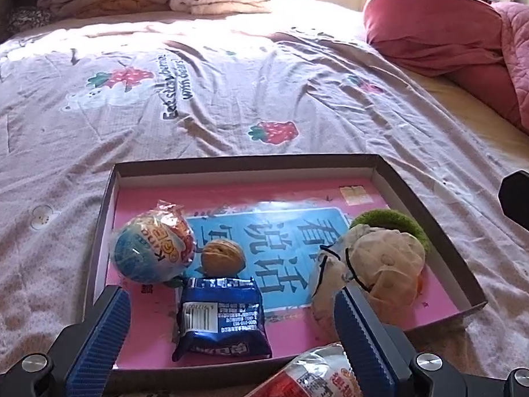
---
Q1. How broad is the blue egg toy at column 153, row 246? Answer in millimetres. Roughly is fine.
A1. About 63 millimeters

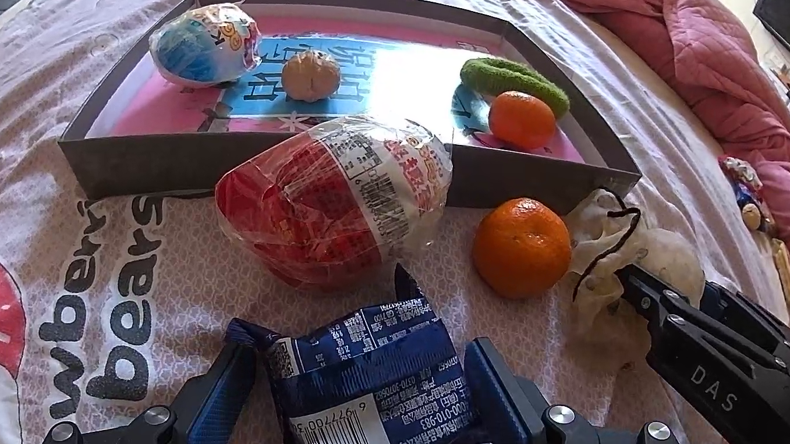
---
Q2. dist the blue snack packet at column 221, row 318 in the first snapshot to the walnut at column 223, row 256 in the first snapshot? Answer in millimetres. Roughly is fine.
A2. About 55 millimeters

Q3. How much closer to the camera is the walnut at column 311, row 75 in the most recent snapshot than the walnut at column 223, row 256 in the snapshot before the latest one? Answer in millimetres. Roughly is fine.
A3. 98 millimeters

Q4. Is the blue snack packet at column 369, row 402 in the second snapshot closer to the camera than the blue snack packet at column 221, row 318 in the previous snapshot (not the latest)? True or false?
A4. True

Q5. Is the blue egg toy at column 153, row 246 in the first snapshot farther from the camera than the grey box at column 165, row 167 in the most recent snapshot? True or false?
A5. True

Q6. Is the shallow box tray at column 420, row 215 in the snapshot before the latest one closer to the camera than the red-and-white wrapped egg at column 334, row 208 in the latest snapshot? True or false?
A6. False

